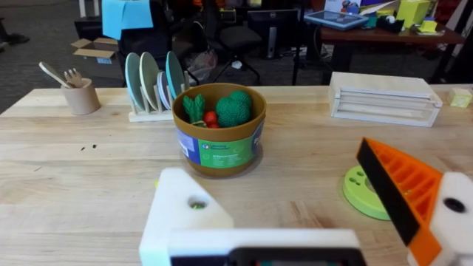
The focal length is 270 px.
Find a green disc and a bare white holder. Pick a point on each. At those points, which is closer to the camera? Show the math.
Green disc: pixel (362, 196), depth ~ 35.4 cm
Bare white holder: pixel (148, 115), depth ~ 53.8 cm
Compare the depths: 35.4 < 53.8
Closer to the camera: green disc
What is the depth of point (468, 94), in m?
0.553
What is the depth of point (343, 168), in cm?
42.5
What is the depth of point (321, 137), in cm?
49.3
